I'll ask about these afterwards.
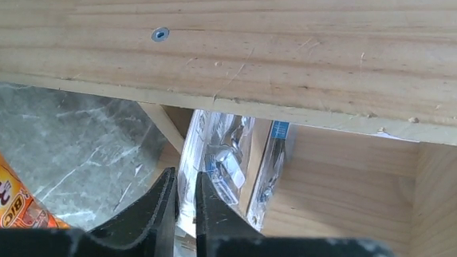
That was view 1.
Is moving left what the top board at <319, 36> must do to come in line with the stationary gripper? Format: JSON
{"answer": true}
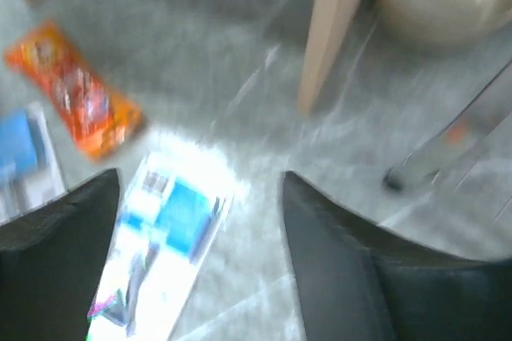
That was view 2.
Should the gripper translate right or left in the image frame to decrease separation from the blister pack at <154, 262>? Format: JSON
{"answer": "left"}
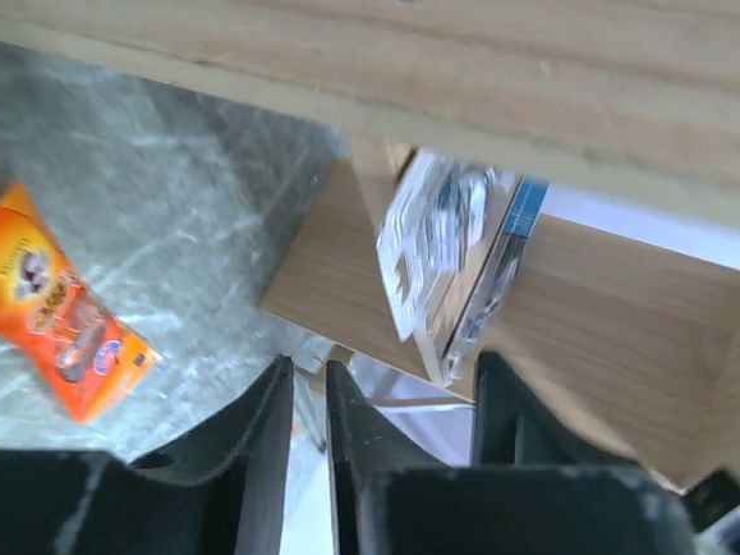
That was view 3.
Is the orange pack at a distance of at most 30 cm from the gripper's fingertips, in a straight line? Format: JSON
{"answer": true}
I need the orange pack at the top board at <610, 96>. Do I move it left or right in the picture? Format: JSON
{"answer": "right"}
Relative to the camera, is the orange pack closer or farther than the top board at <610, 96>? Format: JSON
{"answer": "farther"}
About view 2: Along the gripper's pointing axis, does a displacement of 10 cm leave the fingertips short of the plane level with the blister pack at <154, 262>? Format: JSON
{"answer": false}
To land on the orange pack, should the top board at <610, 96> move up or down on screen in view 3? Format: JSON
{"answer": "down"}
